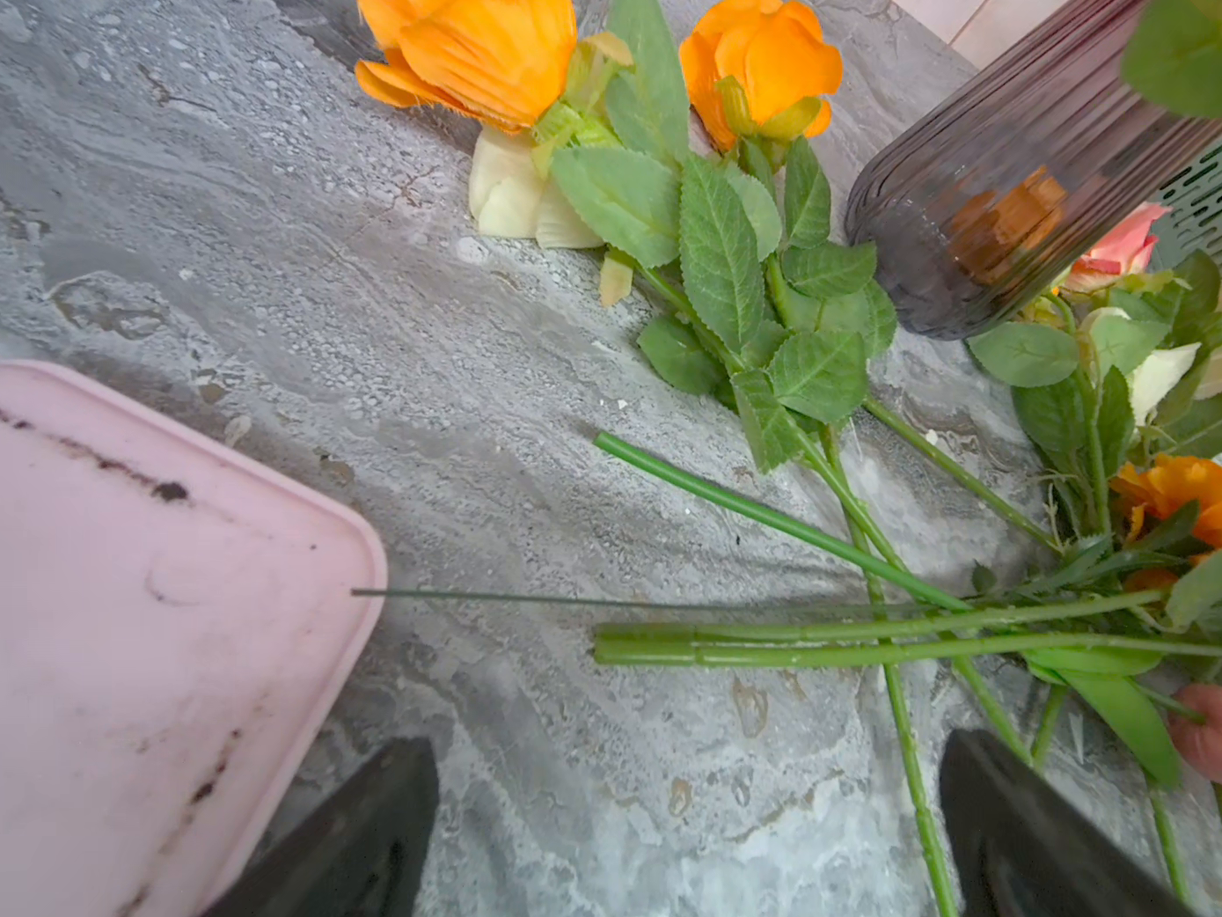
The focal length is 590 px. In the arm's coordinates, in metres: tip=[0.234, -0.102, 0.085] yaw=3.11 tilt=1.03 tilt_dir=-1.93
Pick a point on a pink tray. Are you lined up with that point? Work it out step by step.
Pink tray: pixel (89, 611)
Going straight down, the gripper lands at: (553, 750)
Error right in the picture ~ -0.093 m
Error up in the picture ~ 0.022 m
Picture right, in the arm's axes = (cos(yaw), sin(yaw)) = (cos(3.11), sin(3.11)) = (-1.000, 0.032)
Picture up, in the arm's axes = (-sin(yaw), cos(yaw)) = (-0.032, -1.000)
Move = error right * picture right + error up * picture up = -0.093 * (-1.000, 0.032) + 0.022 * (-0.032, -1.000) = (0.092, -0.025) m
Goal = tip + move = (0.234, -0.102) + (0.092, -0.025) = (0.326, -0.127) m
Distance to move = sqrt(0.092**2 + (-0.025)**2) = 0.095 m
Lined up (within 0.02 m)? 0.095 >= 0.02, so no
